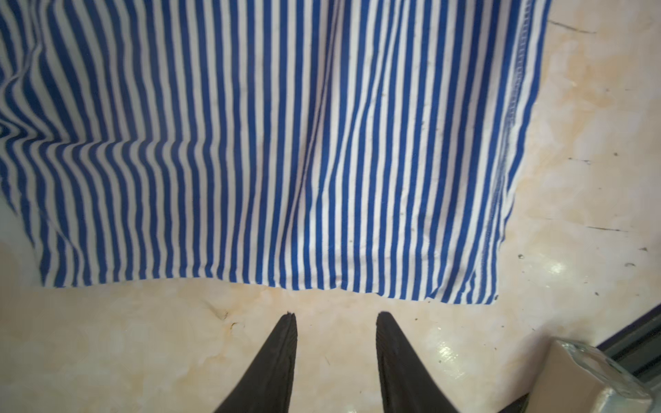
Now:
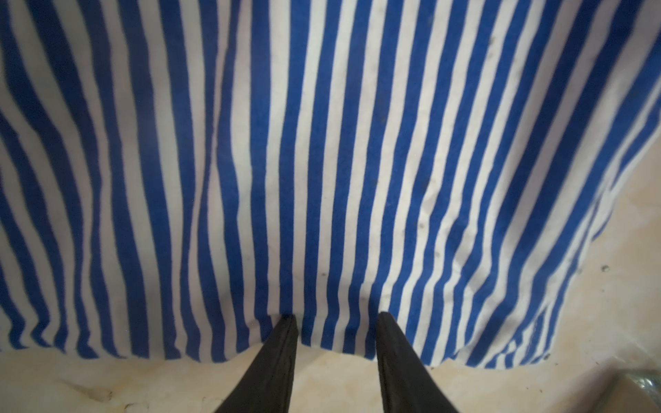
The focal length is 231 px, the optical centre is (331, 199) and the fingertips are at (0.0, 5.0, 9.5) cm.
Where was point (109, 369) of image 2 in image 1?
[230, 297]
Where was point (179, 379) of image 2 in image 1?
[265, 308]
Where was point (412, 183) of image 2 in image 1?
[394, 191]
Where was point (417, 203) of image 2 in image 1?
[397, 201]
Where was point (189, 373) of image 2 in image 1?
[271, 305]
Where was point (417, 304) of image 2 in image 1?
[406, 262]
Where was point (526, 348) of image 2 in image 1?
[479, 290]
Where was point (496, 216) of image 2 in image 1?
[447, 208]
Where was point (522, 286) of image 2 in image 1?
[466, 247]
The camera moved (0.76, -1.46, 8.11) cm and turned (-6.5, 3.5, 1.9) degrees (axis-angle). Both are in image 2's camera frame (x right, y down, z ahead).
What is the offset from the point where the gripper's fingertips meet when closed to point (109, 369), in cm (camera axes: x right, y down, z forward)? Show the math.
Match in image 1: (230, 297)
Lens distortion: small
Without the rotation = (230, 297) rotated by (6.5, -3.5, -1.9) degrees = (220, 273)
Parallax in x = 220 − 109 = 111 px
Pixels from centre = 220 − 331 = -111 px
Depth = (focal length × move right − pixels from centre × move ahead) / parallax = (231 × 0.76 − (-111) × 8.11) / 111 = (175.56 − (-900.21)) / 111 = 1075.77 / 111 = 9.7 cm
Right of the camera ≈ -9.4 cm
Down from the camera ≈ 6.7 cm
Offset = (right, down, depth) − fingertips = (-9.4, 6.7, 9.7) − (0.0, 5.0, 9.5) = (-9.4, 1.7, 0.2) cm
Would the fingertips close on that exact spot? no
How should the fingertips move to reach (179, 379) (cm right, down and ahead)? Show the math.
Match in image 1: (265, 308)
Lens distortion: small
Without the rotation = (265, 308) rotated by (6.5, -3.5, -1.9) degrees = (256, 281)
Parallax in y = 281 − 379 = -98 px
Pixels from centre = 281 − 199 = 82 px
Depth = (focal length × move down − pixels from centre × move ahead) / parallax = (231 × (-1.46) − 82 × 8.11) / (-98) = (-337.26 − 665.02) / (-98) = -1002.28 / (-98) = 10.2 cm
Right of the camera ≈ -6.8 cm
Down from the camera ≈ 7.5 cm
Offset = (right, down, depth) − fingertips = (-6.8, 7.5, 10.2) − (0.0, 5.0, 9.5) = (-6.8, 2.5, 0.7) cm
Would the fingertips close on that exact spot? no
